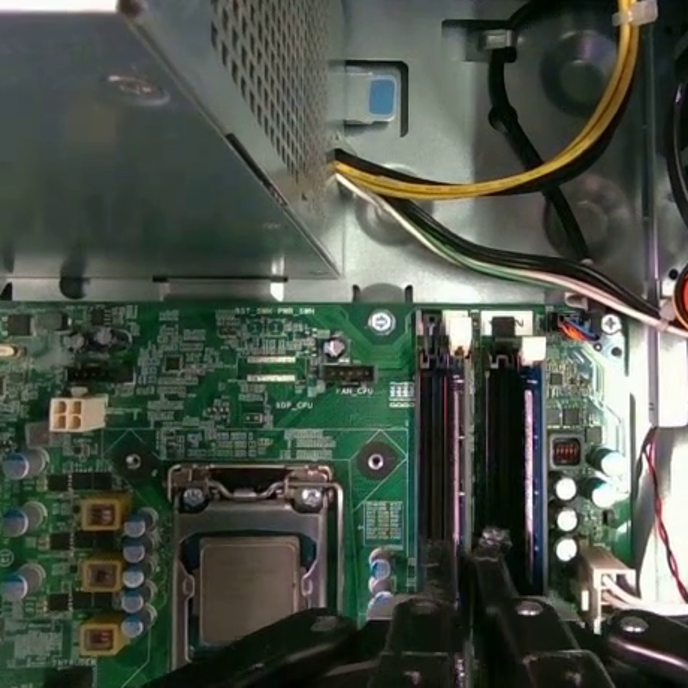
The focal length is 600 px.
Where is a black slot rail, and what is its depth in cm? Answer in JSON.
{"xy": [441, 449], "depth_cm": 17.8}
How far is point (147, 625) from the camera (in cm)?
17.8
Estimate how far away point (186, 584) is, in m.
0.176
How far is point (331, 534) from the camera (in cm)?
18.0
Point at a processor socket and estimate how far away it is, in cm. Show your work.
Location: (246, 578)
Edge pixels: (198, 590), (299, 590)
Size in pixels = 299 - 198 = 101 px
Physical size ~ 3.0 cm
Depth = focal length * physical size / size in pixels = 600 * 3.0 / 101 = 17.8 cm
